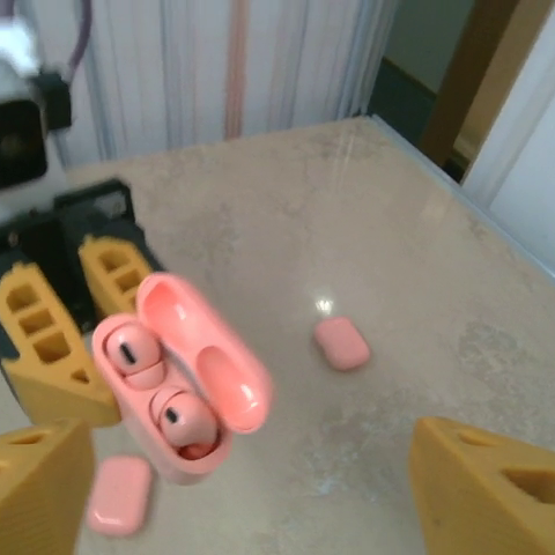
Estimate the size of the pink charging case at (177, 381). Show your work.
Physical size ≈ 5.3 cm
Edge pixels: (118, 315), (230, 440)
Size in pixels = √((230 − 118)² + (440 − 315)²) = 168 px
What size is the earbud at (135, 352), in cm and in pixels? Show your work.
Physical size ≈ 2.1 cm
Edge pixels: (116, 330), (160, 382)
Size in pixels = √((160 − 116)² + (382 − 330)²) = 68 px
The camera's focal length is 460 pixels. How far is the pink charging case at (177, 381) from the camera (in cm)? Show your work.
Depth = focal length × physical size ÷ size in pixels = 460 × 5.3 ÷ 168 = 14.5 cm
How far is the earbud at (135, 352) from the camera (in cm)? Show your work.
Depth = focal length × physical size ÷ size in pixels = 460 × 2.1 ÷ 68 = 14.2 cm
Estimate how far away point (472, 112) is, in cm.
74.0
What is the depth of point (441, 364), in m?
0.48
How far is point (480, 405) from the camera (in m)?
0.45
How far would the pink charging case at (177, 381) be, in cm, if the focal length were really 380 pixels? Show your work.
Depth = focal length × physical size ÷ size in pixels = 380 × 5.3 ÷ 168 = 12.0 cm
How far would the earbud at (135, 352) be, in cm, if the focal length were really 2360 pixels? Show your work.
Depth = focal length × physical size ÷ size in pixels = 2360 × 2.1 ÷ 68 = 72.9 cm
